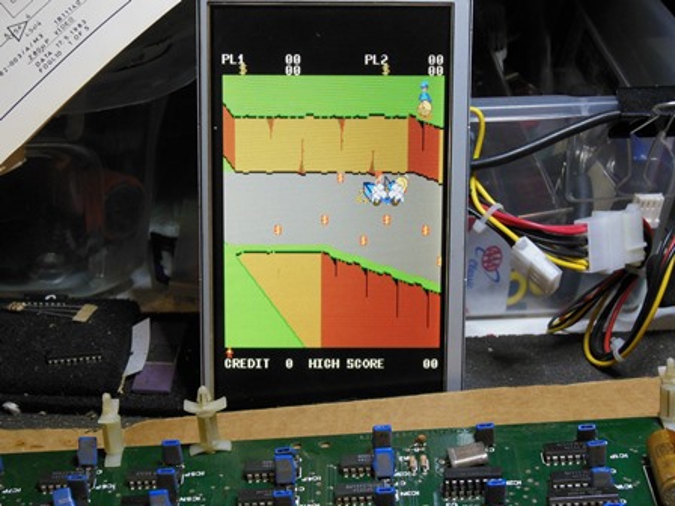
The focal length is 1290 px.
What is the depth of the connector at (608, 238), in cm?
53.1
